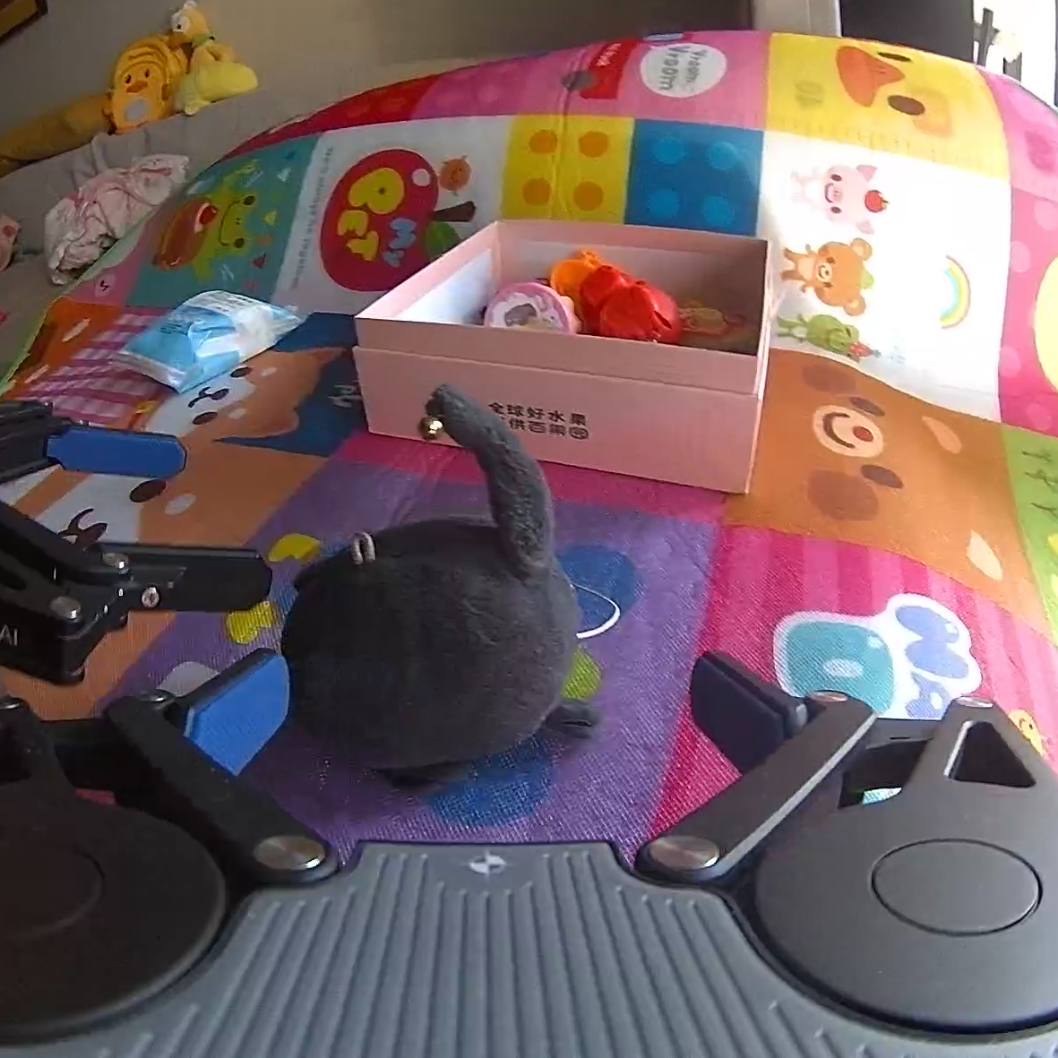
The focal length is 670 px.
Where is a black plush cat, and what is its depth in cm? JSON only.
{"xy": [428, 641], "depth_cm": 16.4}
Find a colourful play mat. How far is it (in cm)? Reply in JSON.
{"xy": [880, 450], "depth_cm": 31.0}
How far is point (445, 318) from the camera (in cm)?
41.2
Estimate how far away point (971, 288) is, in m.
0.37
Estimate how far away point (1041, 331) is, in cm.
35.5
